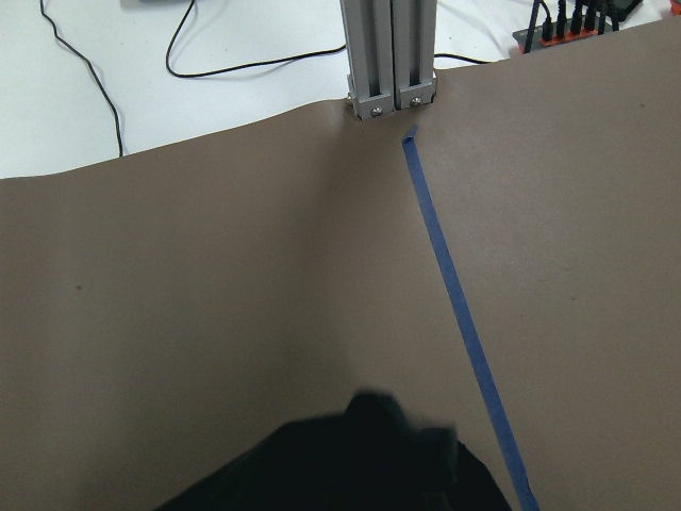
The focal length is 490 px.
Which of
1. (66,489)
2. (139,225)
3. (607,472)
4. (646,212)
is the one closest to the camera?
(607,472)

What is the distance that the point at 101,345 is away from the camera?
365mm

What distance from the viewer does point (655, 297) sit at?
1.067 feet

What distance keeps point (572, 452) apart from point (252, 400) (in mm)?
203

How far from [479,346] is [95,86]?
0.57 m

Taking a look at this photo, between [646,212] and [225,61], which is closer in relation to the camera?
[646,212]

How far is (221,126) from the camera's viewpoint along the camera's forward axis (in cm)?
57.2

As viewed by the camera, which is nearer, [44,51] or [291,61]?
[291,61]

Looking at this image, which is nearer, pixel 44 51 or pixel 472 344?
pixel 472 344

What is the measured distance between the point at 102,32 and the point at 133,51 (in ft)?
0.22

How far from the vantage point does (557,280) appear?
1.111ft

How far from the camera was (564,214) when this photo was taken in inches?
14.09

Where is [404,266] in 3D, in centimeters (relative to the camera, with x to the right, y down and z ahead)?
(4.6, 0.9, 35.8)

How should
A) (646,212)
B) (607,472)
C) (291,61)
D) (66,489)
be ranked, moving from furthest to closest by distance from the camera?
(291,61) → (646,212) → (66,489) → (607,472)

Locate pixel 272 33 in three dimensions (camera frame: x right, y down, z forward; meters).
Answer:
(-0.087, -0.280, 0.624)

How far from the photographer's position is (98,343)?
366 mm

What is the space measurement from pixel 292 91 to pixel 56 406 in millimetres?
406

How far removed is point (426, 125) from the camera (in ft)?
1.33

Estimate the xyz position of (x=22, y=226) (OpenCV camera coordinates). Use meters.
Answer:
(-0.271, -0.024, 0.417)

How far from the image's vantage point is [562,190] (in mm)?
366

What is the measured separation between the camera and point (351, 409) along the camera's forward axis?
0.32m

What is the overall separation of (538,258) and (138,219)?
0.31 metres

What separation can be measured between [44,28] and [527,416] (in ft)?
2.53
